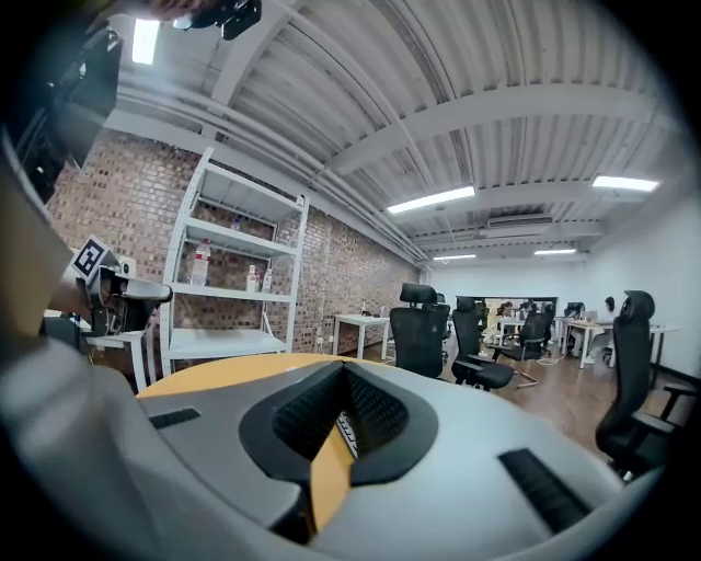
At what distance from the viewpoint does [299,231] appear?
1.395m

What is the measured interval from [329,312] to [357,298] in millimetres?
668

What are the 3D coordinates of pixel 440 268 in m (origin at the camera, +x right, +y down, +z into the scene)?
(2.485, -0.283, 4.229)

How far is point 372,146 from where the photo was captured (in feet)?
4.748

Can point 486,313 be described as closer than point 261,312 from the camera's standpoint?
No

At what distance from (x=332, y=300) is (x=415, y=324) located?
1466 mm

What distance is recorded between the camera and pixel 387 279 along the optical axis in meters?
3.600

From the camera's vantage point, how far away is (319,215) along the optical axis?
2.243 metres

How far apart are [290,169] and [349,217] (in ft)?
4.120

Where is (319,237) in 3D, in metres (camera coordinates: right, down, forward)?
(-0.434, -0.586, 2.250)

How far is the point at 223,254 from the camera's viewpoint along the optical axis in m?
1.373

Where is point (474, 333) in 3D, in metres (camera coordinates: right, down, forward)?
(1.257, 0.550, 1.405)

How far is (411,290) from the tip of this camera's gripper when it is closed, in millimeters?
1260

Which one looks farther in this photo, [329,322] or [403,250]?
[403,250]

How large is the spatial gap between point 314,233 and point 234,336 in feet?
5.163

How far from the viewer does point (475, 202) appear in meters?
2.038

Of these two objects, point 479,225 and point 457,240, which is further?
point 457,240

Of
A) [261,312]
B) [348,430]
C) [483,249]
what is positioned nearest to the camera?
[348,430]

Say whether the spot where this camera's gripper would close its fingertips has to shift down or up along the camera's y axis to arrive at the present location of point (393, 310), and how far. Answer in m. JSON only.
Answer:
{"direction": "down", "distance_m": 0.182}

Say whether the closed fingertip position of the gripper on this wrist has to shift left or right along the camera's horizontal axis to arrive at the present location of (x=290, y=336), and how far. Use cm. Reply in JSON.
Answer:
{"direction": "left", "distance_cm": 49.4}

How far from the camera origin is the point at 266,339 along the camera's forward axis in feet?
4.307

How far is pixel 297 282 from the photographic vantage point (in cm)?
136.5

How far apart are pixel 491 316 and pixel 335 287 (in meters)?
4.567

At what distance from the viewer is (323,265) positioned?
7.586 ft

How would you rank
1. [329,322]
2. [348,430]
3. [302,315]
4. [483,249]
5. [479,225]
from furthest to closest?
[483,249]
[479,225]
[329,322]
[302,315]
[348,430]

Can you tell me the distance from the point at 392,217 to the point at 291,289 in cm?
251.4

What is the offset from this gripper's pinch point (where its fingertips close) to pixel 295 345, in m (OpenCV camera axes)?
(-0.688, 0.783, 1.843)
